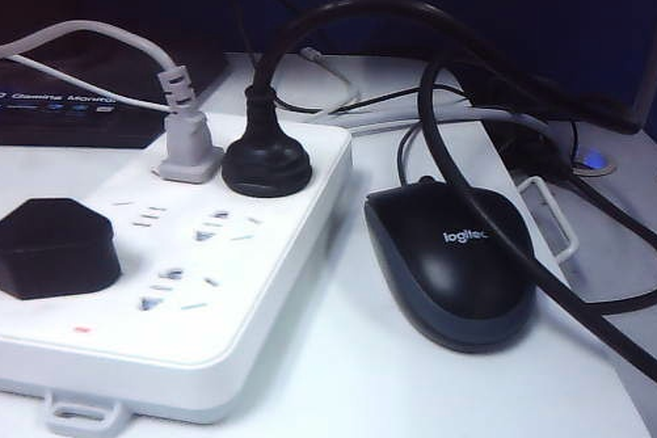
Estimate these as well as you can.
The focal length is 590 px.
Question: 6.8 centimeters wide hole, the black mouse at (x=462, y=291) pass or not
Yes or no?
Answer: Yes.

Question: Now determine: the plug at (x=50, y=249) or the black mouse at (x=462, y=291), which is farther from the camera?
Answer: The black mouse.

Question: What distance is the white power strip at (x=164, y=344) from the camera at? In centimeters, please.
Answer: 17.2 centimeters.

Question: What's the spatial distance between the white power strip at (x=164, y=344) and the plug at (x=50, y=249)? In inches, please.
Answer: 1.7 inches.

